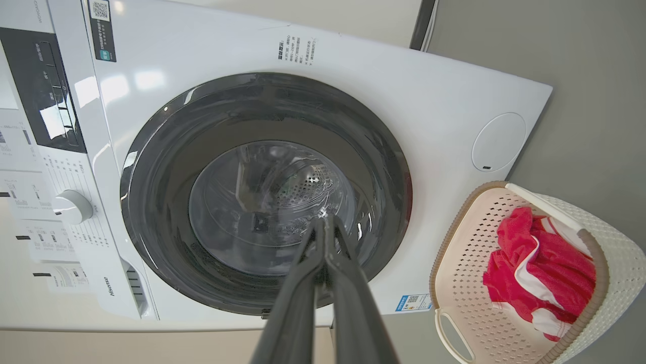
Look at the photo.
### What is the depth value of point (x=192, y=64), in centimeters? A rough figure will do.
31 cm

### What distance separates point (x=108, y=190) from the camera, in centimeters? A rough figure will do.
40 cm

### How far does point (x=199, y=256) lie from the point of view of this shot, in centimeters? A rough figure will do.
48 cm

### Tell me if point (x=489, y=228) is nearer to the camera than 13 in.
no

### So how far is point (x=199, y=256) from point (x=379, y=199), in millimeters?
357 mm

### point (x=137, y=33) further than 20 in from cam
no

